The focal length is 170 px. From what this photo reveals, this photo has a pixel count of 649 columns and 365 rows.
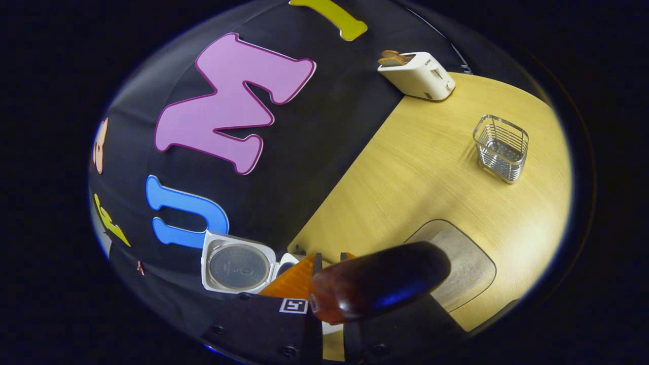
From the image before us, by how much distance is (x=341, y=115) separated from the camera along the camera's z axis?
0.428 metres

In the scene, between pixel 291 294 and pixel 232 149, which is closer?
pixel 291 294

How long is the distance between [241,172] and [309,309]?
39.7 cm

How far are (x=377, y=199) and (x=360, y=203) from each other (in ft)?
0.223

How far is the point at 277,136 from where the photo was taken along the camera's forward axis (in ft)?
1.233

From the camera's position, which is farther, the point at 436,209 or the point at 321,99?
the point at 321,99

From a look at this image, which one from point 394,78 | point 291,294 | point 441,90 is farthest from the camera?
point 394,78

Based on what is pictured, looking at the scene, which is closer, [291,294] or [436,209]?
[291,294]

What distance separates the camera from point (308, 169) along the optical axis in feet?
1.620

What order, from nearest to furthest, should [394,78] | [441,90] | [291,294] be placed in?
1. [291,294]
2. [441,90]
3. [394,78]

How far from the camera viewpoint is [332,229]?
1.810ft

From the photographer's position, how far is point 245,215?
1.533ft

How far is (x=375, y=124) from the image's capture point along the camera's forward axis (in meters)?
0.500

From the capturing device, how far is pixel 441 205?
0.947 ft

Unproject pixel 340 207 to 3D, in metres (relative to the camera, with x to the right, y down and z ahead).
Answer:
(0.053, 0.079, 0.559)

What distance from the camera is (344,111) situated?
1.383 ft

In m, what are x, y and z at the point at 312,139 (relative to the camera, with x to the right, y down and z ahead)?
(-0.037, -0.151, 0.435)

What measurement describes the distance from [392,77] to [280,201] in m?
0.598

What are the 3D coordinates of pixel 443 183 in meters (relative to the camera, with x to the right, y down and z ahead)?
(0.267, -0.010, 0.300)

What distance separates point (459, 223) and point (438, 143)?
233mm

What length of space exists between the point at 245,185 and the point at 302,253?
403 mm

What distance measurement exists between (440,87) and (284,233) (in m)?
0.804

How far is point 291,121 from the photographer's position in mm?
371
